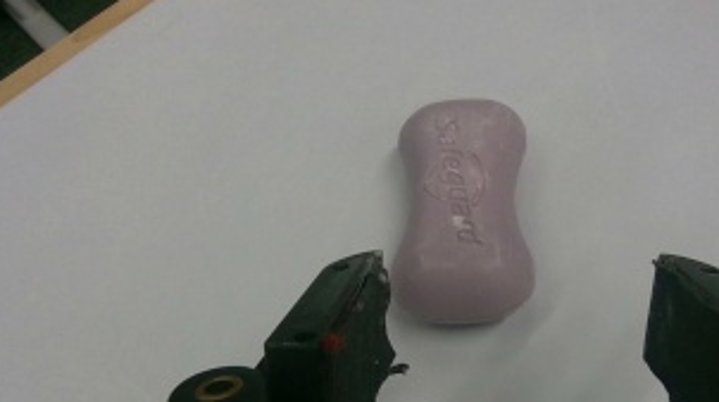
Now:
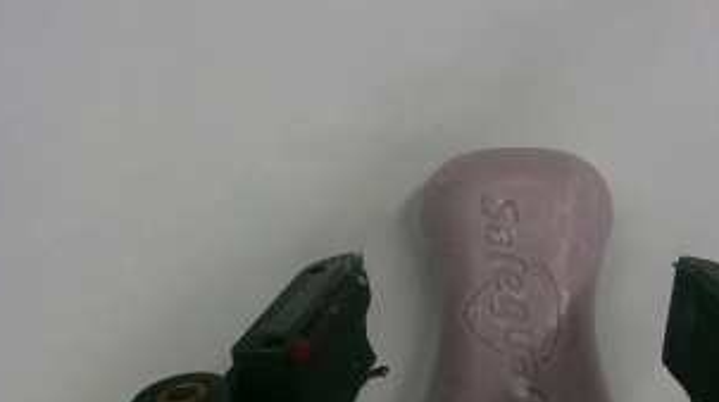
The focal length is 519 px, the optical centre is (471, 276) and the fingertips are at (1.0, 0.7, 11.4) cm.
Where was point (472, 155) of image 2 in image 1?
[430, 104]
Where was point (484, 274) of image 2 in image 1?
[435, 161]
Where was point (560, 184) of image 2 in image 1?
[485, 110]
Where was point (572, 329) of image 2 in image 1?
[493, 190]
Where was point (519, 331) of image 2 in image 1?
[457, 190]
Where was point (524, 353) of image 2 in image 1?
[461, 201]
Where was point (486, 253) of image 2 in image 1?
[437, 149]
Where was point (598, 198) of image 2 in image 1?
[513, 122]
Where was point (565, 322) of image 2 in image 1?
[488, 184]
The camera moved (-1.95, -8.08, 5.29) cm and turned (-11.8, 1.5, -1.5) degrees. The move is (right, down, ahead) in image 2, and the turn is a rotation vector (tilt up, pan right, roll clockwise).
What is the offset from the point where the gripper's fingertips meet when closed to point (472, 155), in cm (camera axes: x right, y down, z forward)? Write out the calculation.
Match in image 1: (430, 104)
Lens distortion: small
Without the rotation = (430, 104) rotated by (11.8, -1.5, 1.5) degrees = (418, -27)
Shift in y = -27 - 155 = -182 px
Pixels from centre = -27 - 276 = -303 px
Depth = (focal length · move down - pixels from centre · move ahead) / shift = (519 · (-8.08) - (-303) · 5.29) / (-182) = (-4193.52 - (-1602.87)) / (-182) = -2590.65 / (-182) = 14.2 cm
Right of the camera = (x - centre x) · depth / focal length = (472 - 471) · 14.2 / 519 = 0.0 cm
Down from the camera = (y - centre y) · depth / focal length = (155 - 276) · 14.2 / 519 = -3.3 cm
From the fingertips = (right, down, depth) - fingertips = (0.0, -3.3, 14.2) - (1.0, 0.7, 11.4) = (-1.0, -4.0, 2.8) cm
Between the fingers? no
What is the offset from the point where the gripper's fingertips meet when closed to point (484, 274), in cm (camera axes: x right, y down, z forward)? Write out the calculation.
Match in image 1: (435, 161)
Lens distortion: small
Without the rotation = (435, 161) rotated by (11.8, -1.5, 1.5) degrees = (423, 40)
Shift in y = 40 - 274 = -234 px
Pixels from centre = 40 - 276 = -236 px
Depth = (focal length · move down - pixels from centre · move ahead) / shift = (519 · (-8.08) - (-236) · 5.29) / (-234) = (-4193.52 - (-1248.44)) / (-234) = -2945.08 / (-234) = 12.6 cm
Right of the camera = (x - centre x) · depth / focal length = (484 - 471) · 12.6 / 519 = 0.3 cm
Down from the camera = (y - centre y) · depth / focal length = (274 - 276) · 12.6 / 519 = 0.0 cm
From the fingertips = (right, down, depth) - fingertips = (0.3, 0.0, 12.6) - (1.0, 0.7, 11.4) = (-0.7, -0.7, 1.2) cm
Between the fingers? maybe
